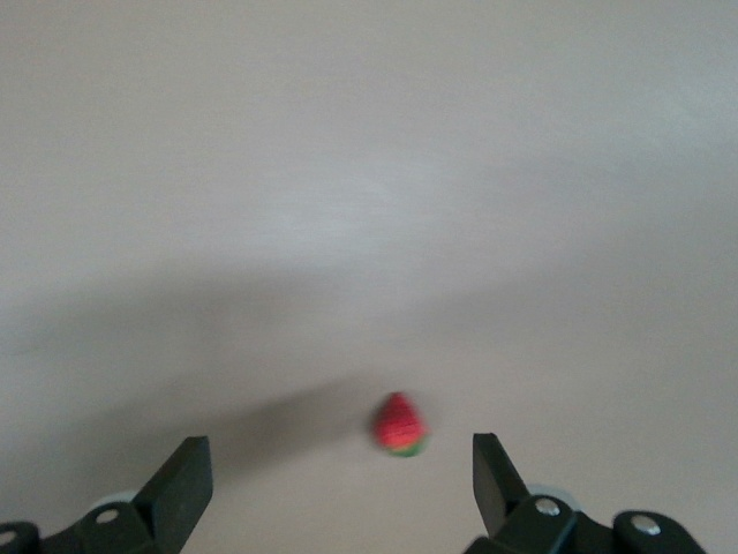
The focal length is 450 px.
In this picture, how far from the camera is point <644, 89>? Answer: 31.2 centimeters
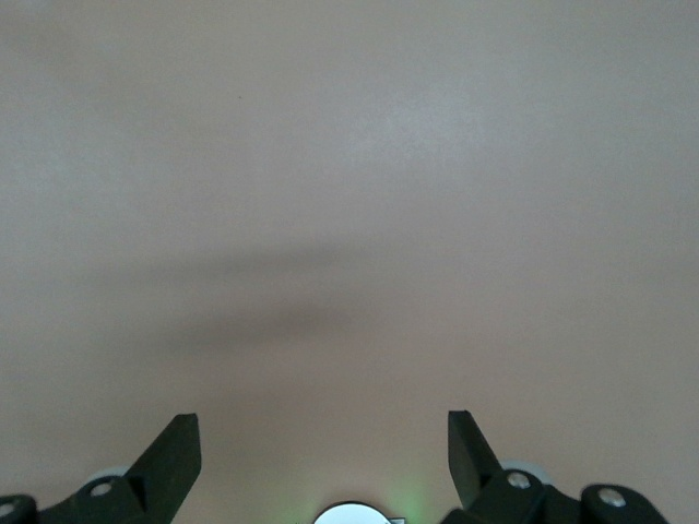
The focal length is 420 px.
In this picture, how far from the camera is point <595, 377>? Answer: 66.7 centimeters
